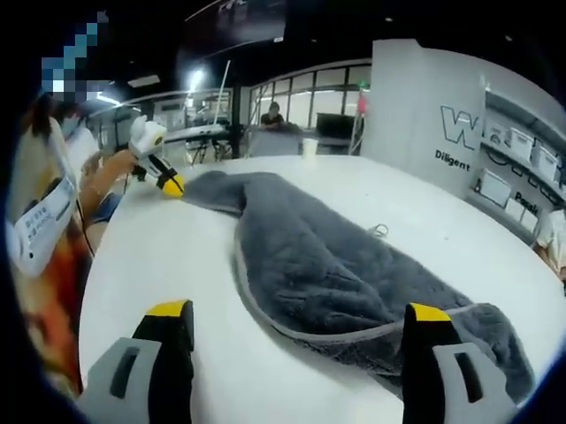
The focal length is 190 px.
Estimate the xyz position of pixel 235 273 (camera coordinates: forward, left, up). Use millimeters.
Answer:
(200, 65, -61)

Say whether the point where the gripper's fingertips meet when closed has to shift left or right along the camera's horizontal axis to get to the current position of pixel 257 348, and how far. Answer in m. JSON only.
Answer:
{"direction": "left", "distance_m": 0.041}

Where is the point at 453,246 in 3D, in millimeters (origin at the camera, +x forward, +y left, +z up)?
(282, -334, -54)

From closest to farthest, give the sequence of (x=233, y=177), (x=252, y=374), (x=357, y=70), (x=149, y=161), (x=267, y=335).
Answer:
(x=252, y=374)
(x=267, y=335)
(x=149, y=161)
(x=233, y=177)
(x=357, y=70)

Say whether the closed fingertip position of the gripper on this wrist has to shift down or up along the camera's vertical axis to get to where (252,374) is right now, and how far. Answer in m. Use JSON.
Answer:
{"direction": "down", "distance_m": 0.064}

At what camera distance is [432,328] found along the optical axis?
6.0 cm

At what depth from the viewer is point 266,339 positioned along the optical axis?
0.443ft

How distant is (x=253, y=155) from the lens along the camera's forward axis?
116.22 inches

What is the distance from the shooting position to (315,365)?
0.380ft

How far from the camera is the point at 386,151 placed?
2360mm

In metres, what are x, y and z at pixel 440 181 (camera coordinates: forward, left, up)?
(1.876, -1.952, 0.510)

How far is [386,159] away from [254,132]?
2.129 metres

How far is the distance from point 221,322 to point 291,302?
0.068m

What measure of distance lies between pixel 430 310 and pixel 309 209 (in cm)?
27.8

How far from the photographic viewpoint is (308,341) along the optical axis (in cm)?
12.1

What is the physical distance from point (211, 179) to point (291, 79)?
5.197m

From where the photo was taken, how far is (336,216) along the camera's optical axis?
0.326 metres

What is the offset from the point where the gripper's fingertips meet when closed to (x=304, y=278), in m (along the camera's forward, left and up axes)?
(0.050, 0.000, -0.002)

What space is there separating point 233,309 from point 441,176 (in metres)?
2.707

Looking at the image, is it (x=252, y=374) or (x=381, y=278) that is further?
(x=381, y=278)

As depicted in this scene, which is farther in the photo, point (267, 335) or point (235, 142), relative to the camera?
point (235, 142)

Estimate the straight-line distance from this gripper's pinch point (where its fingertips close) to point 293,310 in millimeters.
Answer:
37

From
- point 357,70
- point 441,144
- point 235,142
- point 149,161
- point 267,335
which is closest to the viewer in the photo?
point 267,335

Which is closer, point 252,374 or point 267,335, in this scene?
point 252,374

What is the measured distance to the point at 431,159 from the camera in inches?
75.10

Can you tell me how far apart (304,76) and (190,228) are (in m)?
5.033

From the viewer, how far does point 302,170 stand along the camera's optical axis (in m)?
0.611
